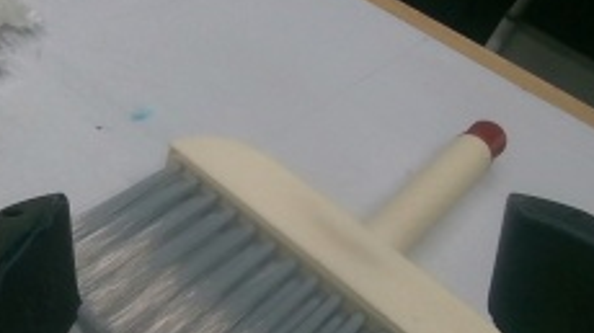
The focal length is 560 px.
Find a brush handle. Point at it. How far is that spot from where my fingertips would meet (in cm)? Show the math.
Where the fingertips would meet: pixel (283, 241), depth ≈ 11.2 cm
Brush handle: pixel (448, 176), depth ≈ 28.5 cm
Ahead = object depth - fingertip depth = 28.5 - 11.2 = 17.3 cm
Right of the fingertips ≈ 9.7 cm
Down from the fingertips ≈ -2.3 cm
Distance = √(ahead² + right² + down²) = √(17.3² + 9.7² + (-2.3)²) = 20.0 cm
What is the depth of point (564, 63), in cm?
153.9
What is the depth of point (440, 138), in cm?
32.4
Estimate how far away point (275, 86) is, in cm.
31.4
